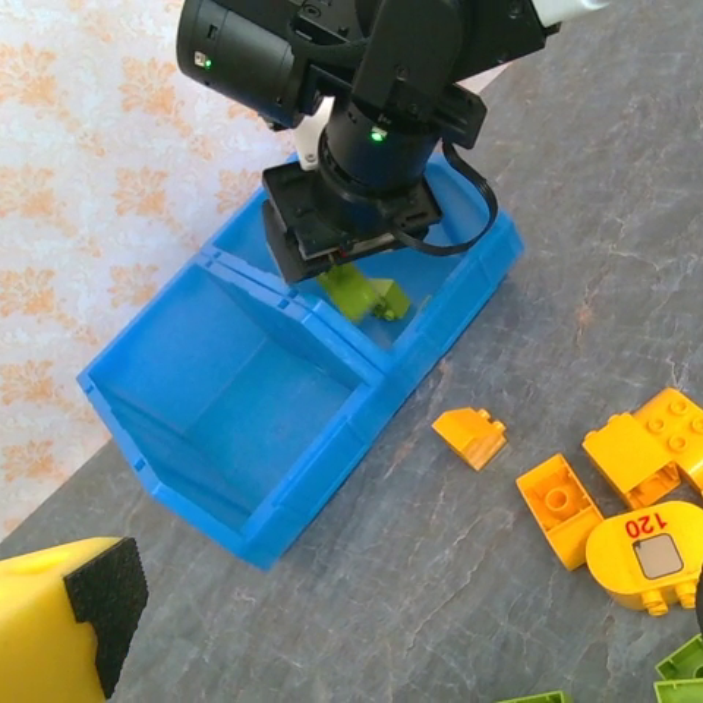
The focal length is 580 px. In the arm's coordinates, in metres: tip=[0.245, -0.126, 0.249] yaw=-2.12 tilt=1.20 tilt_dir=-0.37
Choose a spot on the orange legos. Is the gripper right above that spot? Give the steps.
Orange legos: pixel (642, 447)
Spot straight below the gripper: below the picture
Error right in the picture ≈ 0.032 m
Error up in the picture ≈ 0.128 m
Picture right, in the arm's axes = (cos(yaw), sin(yaw)) = (cos(-2.12), sin(-2.12)) = (-0.522, -0.853)
Picture up, in the arm's axes = (-sin(yaw), cos(yaw)) = (0.853, -0.522)
Move = error right * picture right + error up * picture up = 0.032 * (-0.522, -0.853) + 0.128 * (0.853, -0.522) = (0.092, -0.094) m
New position = tip + move = (0.245, -0.126) + (0.092, -0.094) = (0.337, -0.220) m
Distance to move = sqrt(0.092^2 + (-0.094)^2) = 0.132 m
Lined up (within 0.02 m)? 0.132 >= 0.02, so no
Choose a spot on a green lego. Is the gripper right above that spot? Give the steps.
Green lego: pixel (350, 283)
Spot straight below the gripper: below the picture
Error right in the picture ≈ -0.142 m
Error up in the picture ≈ 0.306 m
Picture right, in the arm's axes = (cos(yaw), sin(yaw)) = (cos(-2.12), sin(-2.12)) = (-0.522, -0.853)
Picture up, in the arm's axes = (-sin(yaw), cos(yaw)) = (0.853, -0.522)
Move = error right * picture right + error up * picture up = -0.142 * (-0.522, -0.853) + 0.306 * (0.853, -0.522) = (0.335, -0.039) m
New position = tip + move = (0.245, -0.126) + (0.335, -0.039) = (0.580, -0.165) m
Distance to move = sqrt(0.335^2 + (-0.039)^2) = 0.337 m
Lined up (within 0.02 m)? 0.337 >= 0.02, so no
